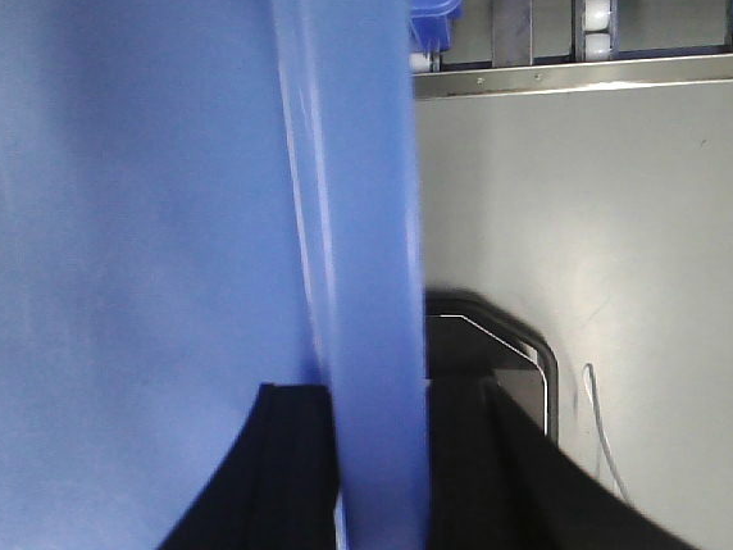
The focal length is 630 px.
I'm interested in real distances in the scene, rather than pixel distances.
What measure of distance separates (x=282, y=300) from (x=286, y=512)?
86mm

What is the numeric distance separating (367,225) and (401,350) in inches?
0.75

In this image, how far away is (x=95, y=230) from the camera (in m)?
0.165

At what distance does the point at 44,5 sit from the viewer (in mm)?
162

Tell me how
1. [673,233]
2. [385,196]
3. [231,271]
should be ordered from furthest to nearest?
1. [673,233]
2. [231,271]
3. [385,196]

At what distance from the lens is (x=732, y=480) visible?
0.969 m

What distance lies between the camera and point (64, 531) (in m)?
0.178

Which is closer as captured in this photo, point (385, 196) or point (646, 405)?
point (385, 196)

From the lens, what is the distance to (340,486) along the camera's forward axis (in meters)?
0.096

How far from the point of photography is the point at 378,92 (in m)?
0.080

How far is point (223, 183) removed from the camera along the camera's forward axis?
15.9 centimetres

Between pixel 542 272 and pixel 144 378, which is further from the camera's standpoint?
pixel 542 272

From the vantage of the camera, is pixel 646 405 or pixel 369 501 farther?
pixel 646 405

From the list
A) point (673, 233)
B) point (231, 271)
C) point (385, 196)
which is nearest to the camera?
point (385, 196)

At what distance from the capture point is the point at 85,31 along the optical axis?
162 mm

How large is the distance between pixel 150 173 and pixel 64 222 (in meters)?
0.028

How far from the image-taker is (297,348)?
0.165 m

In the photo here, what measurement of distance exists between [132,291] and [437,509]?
110mm

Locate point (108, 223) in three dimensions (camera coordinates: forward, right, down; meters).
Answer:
(0.164, -0.066, -0.013)

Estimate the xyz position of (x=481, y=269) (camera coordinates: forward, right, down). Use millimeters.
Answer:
(999, 181, -8)

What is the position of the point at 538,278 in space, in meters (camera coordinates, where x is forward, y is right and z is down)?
(0.975, 0.265, 0.006)
